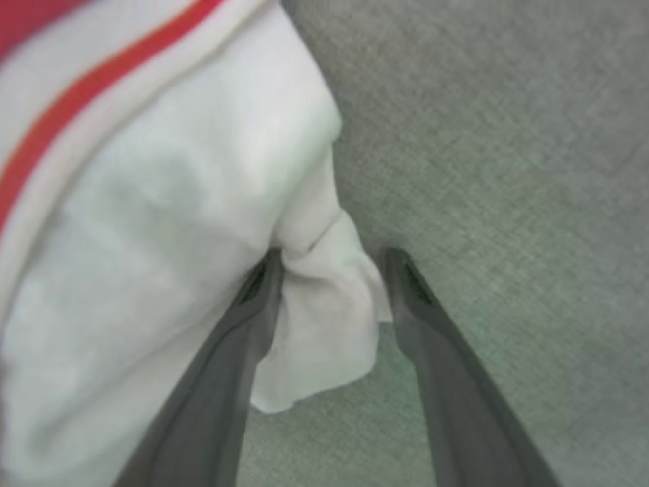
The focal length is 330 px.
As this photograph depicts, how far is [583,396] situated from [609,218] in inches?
2.26

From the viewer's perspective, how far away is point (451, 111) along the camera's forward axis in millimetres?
77

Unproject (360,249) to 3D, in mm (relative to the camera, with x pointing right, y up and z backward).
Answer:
(10, -2, -89)

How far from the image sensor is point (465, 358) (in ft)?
0.223

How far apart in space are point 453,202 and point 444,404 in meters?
0.047

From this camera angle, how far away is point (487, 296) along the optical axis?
3.56 inches

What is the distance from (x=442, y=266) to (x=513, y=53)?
0.053 meters

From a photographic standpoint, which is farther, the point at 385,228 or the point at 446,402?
the point at 385,228

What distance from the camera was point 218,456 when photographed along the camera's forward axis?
0.211 ft

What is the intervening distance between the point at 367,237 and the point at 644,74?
0.077m

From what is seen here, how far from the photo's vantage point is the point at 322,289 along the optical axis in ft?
0.306

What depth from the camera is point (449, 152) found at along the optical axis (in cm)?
7.9

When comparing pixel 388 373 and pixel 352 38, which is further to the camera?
pixel 388 373

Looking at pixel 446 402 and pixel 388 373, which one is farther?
pixel 388 373

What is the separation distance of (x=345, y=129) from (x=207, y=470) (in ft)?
0.255

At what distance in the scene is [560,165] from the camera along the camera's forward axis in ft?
0.261

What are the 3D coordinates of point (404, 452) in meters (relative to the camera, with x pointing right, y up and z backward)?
(0.027, -0.069, -0.108)

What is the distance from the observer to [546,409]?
0.101 meters

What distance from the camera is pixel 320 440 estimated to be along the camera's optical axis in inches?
4.27

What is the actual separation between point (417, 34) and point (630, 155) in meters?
0.062

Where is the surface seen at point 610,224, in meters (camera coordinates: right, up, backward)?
(0.076, 0.005, -0.084)
